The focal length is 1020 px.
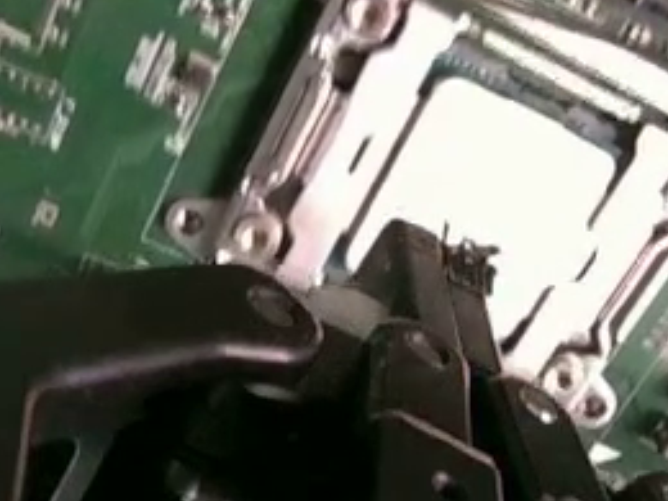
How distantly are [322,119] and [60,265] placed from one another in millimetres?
61

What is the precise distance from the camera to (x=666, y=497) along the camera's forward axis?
0.380 ft

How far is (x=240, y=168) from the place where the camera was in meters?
0.196

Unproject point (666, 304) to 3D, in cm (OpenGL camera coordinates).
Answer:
(6.9, -1.1, -20.8)

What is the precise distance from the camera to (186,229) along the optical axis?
0.201 metres

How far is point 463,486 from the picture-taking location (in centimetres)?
9.3

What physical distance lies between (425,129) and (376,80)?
1.2cm

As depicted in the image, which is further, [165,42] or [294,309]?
[165,42]

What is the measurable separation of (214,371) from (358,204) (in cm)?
9.2

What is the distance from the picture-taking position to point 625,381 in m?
0.215

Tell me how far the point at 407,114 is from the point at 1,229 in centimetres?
8.2

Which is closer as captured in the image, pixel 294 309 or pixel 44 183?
pixel 294 309

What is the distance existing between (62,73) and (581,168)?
97 millimetres

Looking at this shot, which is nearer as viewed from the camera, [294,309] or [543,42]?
[294,309]

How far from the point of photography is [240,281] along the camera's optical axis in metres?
0.114

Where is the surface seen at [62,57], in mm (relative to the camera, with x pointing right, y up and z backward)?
(-49, 35, -189)

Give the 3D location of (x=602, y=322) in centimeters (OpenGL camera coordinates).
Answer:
(5.4, -1.5, -20.4)

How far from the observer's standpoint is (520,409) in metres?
0.122

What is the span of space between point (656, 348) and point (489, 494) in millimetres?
130

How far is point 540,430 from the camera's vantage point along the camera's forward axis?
0.119 meters

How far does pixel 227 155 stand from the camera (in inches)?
7.71
